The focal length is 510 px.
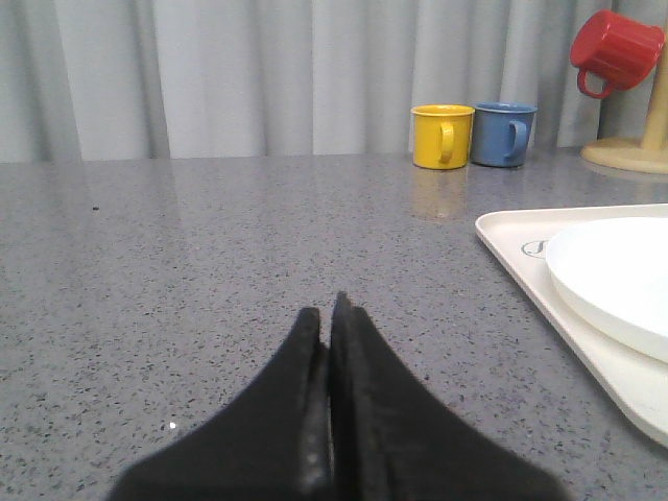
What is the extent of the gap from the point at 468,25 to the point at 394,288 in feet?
1.548

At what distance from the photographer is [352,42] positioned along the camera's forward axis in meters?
0.661

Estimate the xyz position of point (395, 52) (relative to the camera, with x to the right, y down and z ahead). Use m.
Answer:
(0.079, -0.230, 0.678)

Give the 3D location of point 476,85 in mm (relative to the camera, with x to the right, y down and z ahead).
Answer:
(195, -196, 707)

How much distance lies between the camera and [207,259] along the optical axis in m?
0.388

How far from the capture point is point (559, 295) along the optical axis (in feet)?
1.054

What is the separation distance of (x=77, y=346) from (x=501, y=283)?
26.1 centimetres

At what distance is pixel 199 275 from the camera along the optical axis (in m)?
0.364

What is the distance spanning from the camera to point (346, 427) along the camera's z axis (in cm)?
8.7

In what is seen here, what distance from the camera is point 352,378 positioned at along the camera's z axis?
3.43 inches

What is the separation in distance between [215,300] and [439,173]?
0.361 m

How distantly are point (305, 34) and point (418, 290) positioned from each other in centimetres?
44.4

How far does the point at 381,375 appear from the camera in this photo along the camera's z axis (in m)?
0.086

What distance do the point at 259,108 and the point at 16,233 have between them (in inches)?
13.19

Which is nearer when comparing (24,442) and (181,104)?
(24,442)

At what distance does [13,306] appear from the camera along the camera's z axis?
1.080 ft

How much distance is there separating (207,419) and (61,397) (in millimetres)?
75

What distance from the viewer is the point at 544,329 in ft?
0.953

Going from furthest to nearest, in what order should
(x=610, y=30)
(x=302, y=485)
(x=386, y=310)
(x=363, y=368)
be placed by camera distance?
(x=610, y=30) > (x=386, y=310) > (x=363, y=368) > (x=302, y=485)

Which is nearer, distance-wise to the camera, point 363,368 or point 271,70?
point 363,368

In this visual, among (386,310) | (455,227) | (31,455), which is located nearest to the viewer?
(31,455)

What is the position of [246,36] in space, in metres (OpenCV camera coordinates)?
(-0.111, -0.241, 0.647)

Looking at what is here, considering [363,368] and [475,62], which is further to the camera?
[475,62]
